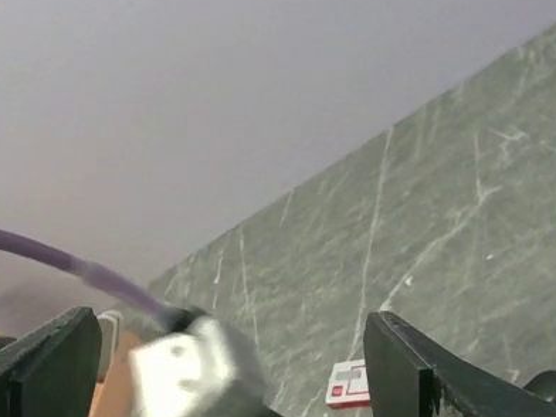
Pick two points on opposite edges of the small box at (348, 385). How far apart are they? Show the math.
Physical size ≈ 3.9 cm
Endpoints: (348, 362), (348, 407)
Size in the image = 407 − 362 = 45 px
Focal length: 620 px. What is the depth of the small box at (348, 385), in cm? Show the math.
Distance from the camera = focal length × physical size / size in the image = 620 × 3.9 / 45 = 53.7 cm
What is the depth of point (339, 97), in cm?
72.2
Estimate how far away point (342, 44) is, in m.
0.679
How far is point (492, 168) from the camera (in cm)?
57.4
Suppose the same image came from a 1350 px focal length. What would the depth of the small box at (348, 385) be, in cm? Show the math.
Distance from the camera = focal length × physical size / size in the image = 1350 × 3.9 / 45 = 117.0 cm
